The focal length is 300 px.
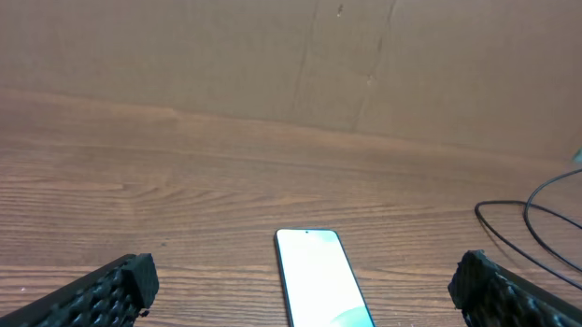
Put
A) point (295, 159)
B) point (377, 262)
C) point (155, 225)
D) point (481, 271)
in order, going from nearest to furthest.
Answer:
point (481, 271), point (155, 225), point (377, 262), point (295, 159)

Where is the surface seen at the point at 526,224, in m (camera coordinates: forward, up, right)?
(0.485, -0.099, 0.382)

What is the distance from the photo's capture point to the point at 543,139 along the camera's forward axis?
2.564ft

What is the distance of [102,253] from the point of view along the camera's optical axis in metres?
0.28

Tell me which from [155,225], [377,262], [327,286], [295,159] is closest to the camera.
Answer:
[327,286]

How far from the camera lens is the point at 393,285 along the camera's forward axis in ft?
1.05

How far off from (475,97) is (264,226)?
0.60 meters

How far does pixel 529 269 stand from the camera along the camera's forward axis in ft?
1.27

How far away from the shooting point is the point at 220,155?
1.553ft

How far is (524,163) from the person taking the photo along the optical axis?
741 mm

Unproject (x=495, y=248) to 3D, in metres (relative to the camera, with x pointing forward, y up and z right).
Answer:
(0.413, -0.117, 0.282)

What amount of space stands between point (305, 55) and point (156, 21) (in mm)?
266

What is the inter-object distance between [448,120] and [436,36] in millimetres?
200

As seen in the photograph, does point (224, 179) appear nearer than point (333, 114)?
Yes

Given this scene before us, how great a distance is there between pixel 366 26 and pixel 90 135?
50.7 centimetres

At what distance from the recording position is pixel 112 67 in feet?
1.76

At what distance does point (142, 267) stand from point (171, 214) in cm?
26.9

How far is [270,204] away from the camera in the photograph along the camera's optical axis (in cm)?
39.5

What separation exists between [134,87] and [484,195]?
66.7 cm

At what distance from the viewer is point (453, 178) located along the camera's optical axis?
576 millimetres

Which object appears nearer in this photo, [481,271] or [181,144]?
[481,271]

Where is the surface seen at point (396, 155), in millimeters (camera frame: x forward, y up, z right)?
(616, 16, 215)

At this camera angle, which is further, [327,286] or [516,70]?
[516,70]
